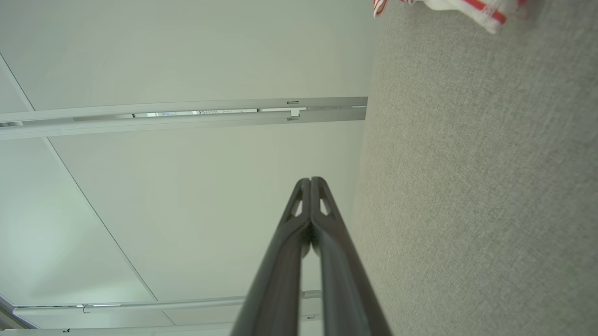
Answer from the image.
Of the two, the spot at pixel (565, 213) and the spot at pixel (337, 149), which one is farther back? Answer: the spot at pixel (337, 149)
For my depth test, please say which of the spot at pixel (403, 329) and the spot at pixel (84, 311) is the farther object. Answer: the spot at pixel (84, 311)
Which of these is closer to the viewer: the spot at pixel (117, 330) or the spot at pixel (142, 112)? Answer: the spot at pixel (142, 112)
